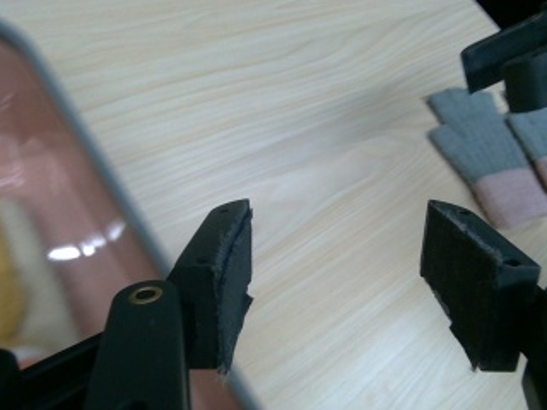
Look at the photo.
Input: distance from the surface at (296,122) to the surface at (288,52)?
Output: 8.0 cm.
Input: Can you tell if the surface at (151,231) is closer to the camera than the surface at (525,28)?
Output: No.
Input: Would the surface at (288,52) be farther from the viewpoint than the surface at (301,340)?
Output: Yes.
